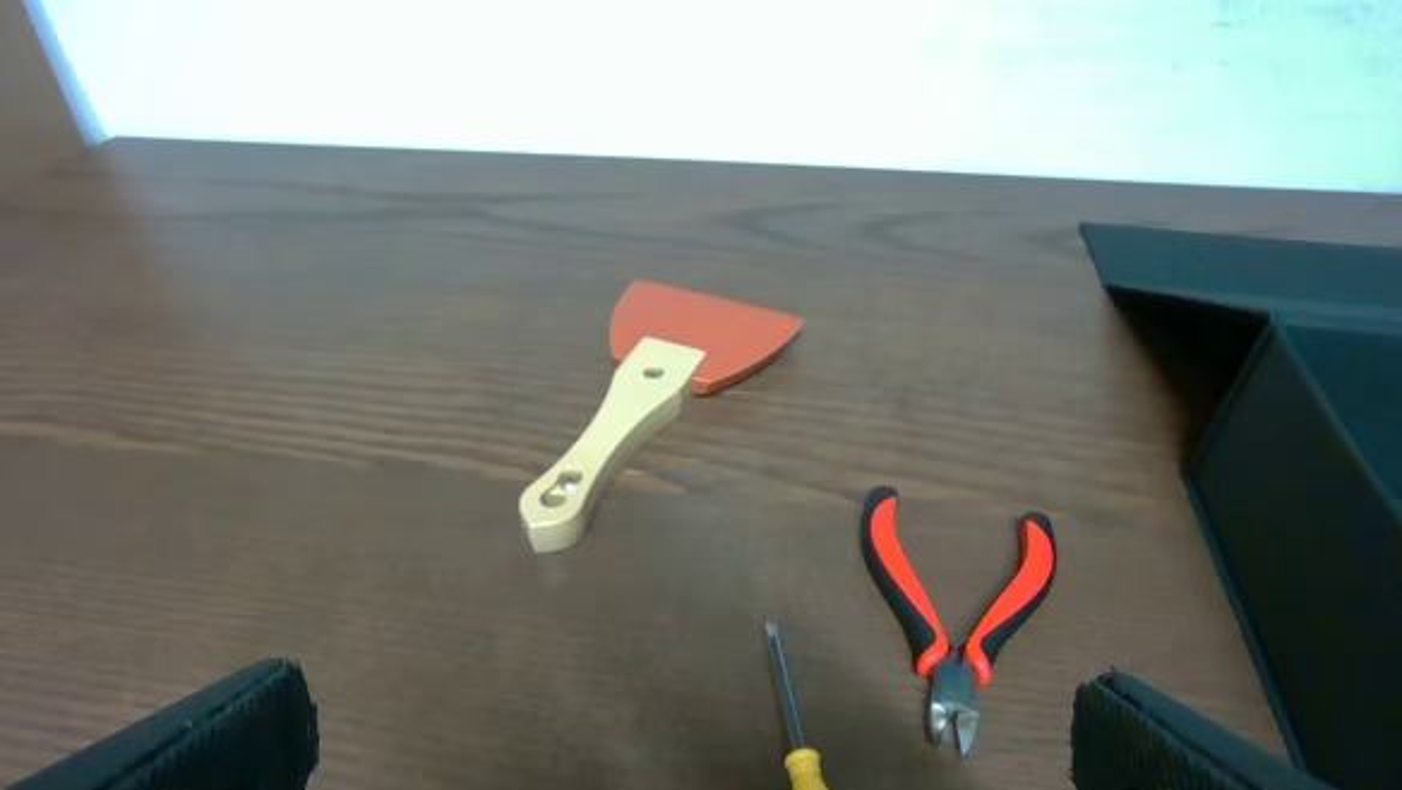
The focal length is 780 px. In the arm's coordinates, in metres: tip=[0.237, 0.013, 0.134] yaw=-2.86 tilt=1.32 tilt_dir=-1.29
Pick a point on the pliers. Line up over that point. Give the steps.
Pliers: at (961, 671)
Going straight down, the gripper lands: below the picture
Offset right in the picture ≈ 0.088 m
Offset up in the picture ≈ 0.091 m
Picture right, in the arm's axes = (cos(yaw), sin(yaw)) = (cos(-2.86), sin(-2.86)) = (-0.961, -0.278)
Picture up, in the arm's axes = (-sin(yaw), cos(yaw)) = (0.278, -0.961)
Move = offset right * picture right + offset up * picture up = 0.088 * (-0.961, -0.278) + 0.091 * (0.278, -0.961) = (-0.059, -0.112) m
Target = tip + move = (0.237, 0.013) + (-0.059, -0.112) = (0.178, -0.099) m
Length of the move = sqrt((-0.059)^2 + (-0.112)^2) = 0.127 m
Lined up before the move (within 0.02 m)? 0.127 >= 0.02, so no
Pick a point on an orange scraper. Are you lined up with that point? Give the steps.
Orange scraper: at (694, 339)
Going straight down, the gripper lands: below the picture
Offset right in the picture ≈ 0.000 m
Offset up in the picture ≈ 0.274 m
Picture right, in the arm's axes = (cos(yaw), sin(yaw)) = (cos(-2.86), sin(-2.86)) = (-0.961, -0.278)
Picture up, in the arm's axes = (-sin(yaw), cos(yaw)) = (0.278, -0.961)
Move = offset right * picture right + offset up * picture up = 0.000 * (-0.961, -0.278) + 0.274 * (0.278, -0.961) = (0.076, -0.263) m
Target = tip + move = (0.237, 0.013) + (0.076, -0.263) = (0.313, -0.250) m
Length of the move = sqrt(0.076^2 + (-0.263)^2) = 0.274 m
Lined up (within 0.02 m)? 0.274 >= 0.02, so no
